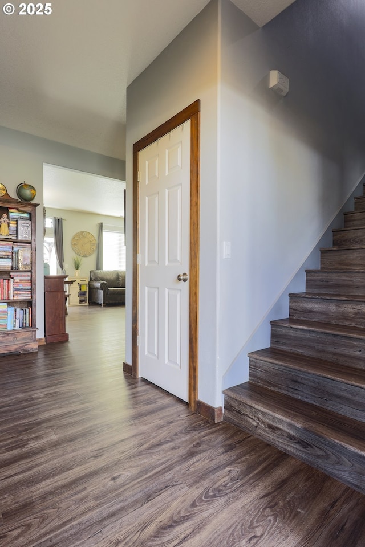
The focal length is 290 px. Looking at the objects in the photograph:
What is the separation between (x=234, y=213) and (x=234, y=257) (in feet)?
0.98

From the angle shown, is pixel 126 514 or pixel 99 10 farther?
pixel 99 10

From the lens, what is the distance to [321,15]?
285 cm

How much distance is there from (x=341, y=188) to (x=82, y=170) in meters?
3.46

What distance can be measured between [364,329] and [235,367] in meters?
0.89

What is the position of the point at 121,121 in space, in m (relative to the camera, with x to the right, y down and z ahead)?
(-0.75, -1.87, 3.55)

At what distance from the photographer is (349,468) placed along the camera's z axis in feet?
4.38

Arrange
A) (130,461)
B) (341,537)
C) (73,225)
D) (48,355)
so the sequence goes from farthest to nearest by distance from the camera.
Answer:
(73,225) > (48,355) > (130,461) > (341,537)

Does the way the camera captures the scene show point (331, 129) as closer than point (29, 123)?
Yes

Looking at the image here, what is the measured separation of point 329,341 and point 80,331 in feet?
13.3

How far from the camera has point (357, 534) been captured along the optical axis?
3.61ft

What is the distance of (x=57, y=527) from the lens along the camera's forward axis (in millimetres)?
1135

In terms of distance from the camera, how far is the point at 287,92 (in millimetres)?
2332

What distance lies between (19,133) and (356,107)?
412 cm

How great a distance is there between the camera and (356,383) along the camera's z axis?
152cm

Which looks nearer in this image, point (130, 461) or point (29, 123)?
point (130, 461)

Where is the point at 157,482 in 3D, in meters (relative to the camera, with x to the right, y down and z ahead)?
(-0.12, 0.99, 1.37)

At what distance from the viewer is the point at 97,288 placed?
8430 millimetres

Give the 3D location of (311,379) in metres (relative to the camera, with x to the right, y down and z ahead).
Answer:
(0.77, 0.63, 1.73)

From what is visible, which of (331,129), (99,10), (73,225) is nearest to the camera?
(99,10)

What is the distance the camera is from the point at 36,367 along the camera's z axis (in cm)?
304

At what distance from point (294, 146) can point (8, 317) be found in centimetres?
365

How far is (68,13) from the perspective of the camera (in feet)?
6.70
